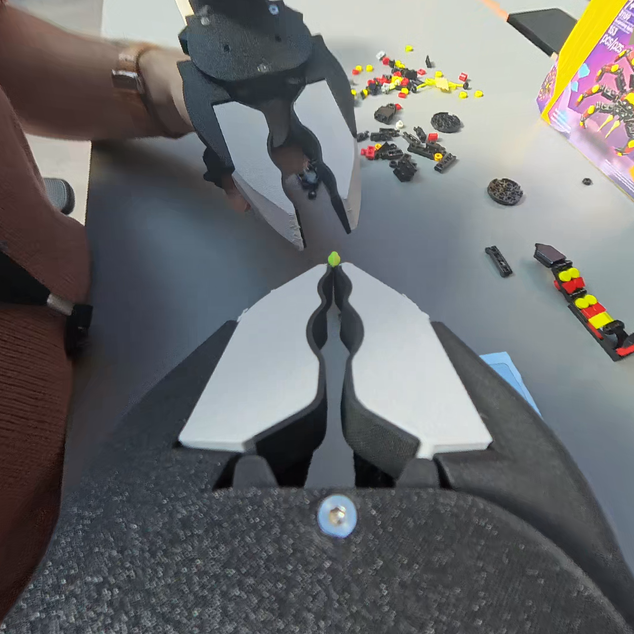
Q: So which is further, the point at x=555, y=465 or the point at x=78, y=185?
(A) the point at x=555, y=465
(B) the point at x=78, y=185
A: (B)
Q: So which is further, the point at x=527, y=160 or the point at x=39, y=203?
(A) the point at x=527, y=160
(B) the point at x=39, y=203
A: (A)
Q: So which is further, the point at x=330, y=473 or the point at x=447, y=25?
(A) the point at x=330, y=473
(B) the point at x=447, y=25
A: (B)
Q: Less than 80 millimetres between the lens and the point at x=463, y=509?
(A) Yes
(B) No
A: (A)
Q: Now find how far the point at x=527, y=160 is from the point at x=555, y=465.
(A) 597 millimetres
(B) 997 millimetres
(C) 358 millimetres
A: (C)
